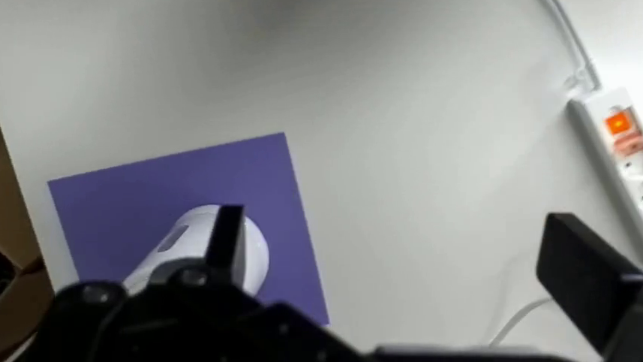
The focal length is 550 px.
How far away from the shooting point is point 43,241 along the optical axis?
28.69 inches

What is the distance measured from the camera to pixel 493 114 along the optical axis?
638mm

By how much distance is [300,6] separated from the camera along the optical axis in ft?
2.04

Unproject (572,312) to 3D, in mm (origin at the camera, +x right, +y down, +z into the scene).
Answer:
(65, 34, 148)

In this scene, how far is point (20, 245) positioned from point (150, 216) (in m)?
0.50

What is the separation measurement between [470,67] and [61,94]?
1.625ft

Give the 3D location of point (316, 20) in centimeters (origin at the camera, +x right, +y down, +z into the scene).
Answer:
(-0.7, -18.3, 62.5)

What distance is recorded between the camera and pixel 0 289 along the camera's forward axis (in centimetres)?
115.0

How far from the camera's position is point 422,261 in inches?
27.19

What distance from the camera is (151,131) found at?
0.68 metres

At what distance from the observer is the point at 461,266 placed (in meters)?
0.69

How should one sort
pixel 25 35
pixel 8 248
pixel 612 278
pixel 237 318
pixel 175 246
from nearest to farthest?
pixel 237 318 < pixel 612 278 < pixel 175 246 < pixel 25 35 < pixel 8 248

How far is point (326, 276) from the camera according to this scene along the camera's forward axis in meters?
0.71

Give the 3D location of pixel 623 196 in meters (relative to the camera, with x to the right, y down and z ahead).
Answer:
(0.334, 0.017, 0.632)

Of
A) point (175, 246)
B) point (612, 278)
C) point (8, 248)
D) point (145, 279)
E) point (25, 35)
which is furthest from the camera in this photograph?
point (8, 248)

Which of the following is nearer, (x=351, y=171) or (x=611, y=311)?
(x=611, y=311)

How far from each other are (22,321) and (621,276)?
1349 mm

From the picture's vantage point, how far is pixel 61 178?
702mm

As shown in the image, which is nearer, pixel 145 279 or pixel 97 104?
pixel 145 279

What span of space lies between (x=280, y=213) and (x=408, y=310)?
204mm

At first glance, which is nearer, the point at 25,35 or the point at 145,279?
the point at 145,279

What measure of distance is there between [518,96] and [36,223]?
629 mm

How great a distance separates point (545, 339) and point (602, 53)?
1.136 ft
